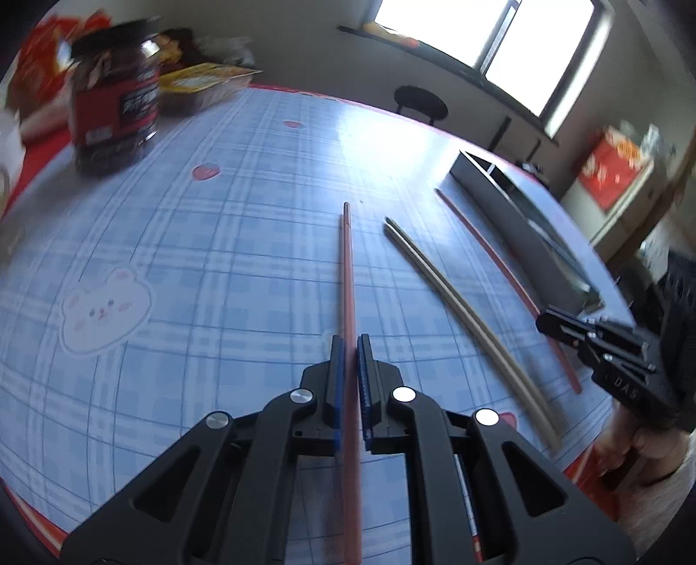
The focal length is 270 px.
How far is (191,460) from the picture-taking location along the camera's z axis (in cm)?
4.8

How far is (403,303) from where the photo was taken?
167mm

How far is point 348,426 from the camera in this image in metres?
0.107

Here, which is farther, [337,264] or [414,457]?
[337,264]

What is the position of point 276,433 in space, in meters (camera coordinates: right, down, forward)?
(-0.019, 0.041, 0.060)

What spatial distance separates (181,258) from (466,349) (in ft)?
0.606

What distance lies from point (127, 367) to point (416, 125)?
595mm

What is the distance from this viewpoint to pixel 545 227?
0.288m

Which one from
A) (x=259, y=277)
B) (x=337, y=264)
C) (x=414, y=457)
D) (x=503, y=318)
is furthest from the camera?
(x=503, y=318)

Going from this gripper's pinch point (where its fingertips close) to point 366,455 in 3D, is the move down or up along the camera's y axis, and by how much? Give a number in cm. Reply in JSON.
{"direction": "down", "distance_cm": 4.5}

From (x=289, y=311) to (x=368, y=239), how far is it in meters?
0.086

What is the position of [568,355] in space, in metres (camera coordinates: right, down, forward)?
(0.218, 0.076, 0.191)

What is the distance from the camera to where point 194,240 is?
146mm

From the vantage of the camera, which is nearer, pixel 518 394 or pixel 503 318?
pixel 518 394

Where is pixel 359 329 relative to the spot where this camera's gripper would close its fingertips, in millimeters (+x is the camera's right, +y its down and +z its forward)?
(7, -7, 15)

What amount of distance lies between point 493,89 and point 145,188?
1726 mm

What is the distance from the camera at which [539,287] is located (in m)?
0.232

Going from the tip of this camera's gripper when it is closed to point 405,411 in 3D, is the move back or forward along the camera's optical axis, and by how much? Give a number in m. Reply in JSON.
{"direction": "back", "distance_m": 0.059}

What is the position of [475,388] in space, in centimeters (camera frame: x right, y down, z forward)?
(7.8, 6.7, 14.2)

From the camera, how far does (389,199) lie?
24.2cm

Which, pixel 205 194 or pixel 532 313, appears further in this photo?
pixel 532 313

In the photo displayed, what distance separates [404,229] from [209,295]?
0.158 metres

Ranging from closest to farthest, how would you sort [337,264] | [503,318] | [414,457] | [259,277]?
[414,457]
[259,277]
[337,264]
[503,318]

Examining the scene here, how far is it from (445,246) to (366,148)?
0.560ft

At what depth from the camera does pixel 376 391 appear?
0.081 m

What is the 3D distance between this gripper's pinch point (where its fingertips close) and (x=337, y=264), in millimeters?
59

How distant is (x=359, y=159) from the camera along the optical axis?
0.916 ft
